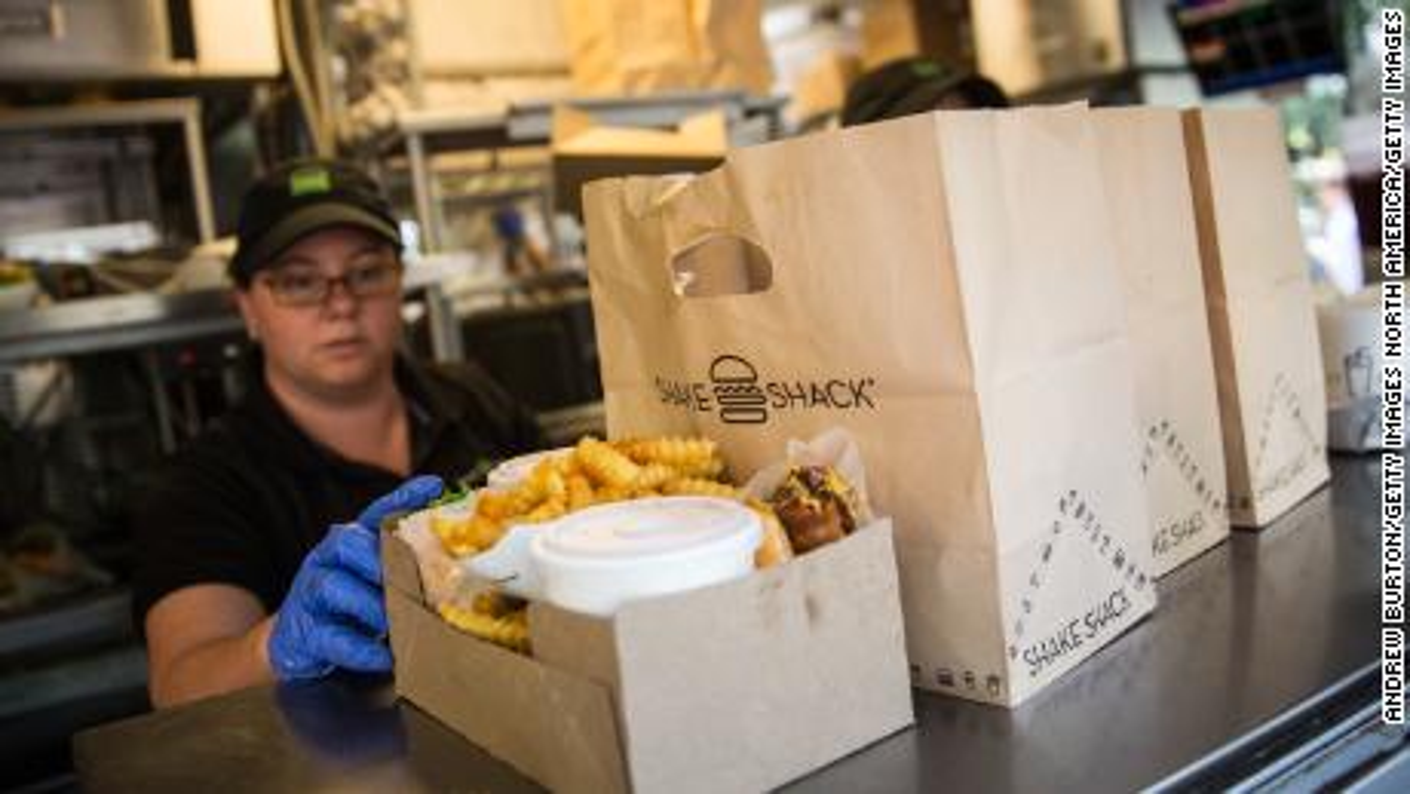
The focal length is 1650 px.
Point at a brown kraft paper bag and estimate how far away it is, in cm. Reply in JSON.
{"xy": [905, 366], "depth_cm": 87.2}
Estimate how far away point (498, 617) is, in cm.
86.4
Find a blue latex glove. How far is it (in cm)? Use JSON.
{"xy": [341, 596], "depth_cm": 106.3}
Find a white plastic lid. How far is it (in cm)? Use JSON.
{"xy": [651, 531], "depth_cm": 81.3}
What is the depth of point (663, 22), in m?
2.184
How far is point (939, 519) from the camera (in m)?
0.876
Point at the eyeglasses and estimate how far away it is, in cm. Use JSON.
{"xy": [326, 283], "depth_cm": 174.4}
